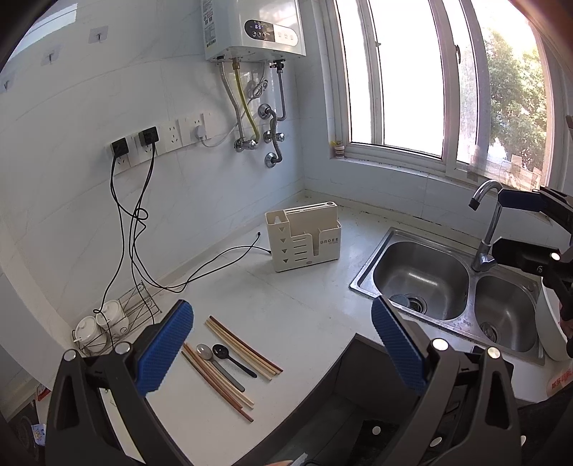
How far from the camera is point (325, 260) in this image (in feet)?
2.19

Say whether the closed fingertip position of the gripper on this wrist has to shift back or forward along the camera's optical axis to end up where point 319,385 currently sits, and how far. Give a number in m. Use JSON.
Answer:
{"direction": "forward", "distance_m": 0.244}

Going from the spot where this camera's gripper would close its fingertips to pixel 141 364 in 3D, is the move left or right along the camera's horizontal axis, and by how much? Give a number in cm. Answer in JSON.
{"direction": "left", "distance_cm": 5.0}

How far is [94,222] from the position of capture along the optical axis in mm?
428

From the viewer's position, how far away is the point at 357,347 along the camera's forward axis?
47.9cm

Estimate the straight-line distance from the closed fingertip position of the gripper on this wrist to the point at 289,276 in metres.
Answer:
0.51

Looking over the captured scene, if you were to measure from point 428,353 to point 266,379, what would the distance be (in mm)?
415

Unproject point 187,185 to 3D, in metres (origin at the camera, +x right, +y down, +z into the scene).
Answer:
(-0.297, -0.168, 0.622)

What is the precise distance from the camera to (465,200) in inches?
23.01

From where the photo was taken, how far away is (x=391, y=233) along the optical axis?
2.452 feet

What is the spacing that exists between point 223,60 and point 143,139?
34.6 cm

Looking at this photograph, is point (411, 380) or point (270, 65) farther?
point (270, 65)

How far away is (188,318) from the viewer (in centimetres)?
10.1

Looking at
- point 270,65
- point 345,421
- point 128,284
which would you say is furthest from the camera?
point 345,421

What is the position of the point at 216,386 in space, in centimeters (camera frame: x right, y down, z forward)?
(-14.1, 30.6, 37.2)

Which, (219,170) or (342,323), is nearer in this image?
(342,323)

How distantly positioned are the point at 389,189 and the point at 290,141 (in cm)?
46.6

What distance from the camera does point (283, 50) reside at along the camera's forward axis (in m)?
0.50

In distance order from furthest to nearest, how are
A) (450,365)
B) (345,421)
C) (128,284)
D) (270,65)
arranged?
(345,421) > (270,65) > (128,284) > (450,365)

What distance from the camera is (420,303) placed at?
2.043ft

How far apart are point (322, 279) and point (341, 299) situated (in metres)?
0.09

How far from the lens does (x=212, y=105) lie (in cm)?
57.3

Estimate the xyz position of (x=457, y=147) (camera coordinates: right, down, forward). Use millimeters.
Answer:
(617, -328, 550)

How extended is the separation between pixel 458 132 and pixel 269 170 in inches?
29.94

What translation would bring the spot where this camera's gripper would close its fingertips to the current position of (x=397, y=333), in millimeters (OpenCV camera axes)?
(48, 4, -52)

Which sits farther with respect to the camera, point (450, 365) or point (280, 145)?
point (280, 145)

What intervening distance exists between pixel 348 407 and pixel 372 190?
1.00m
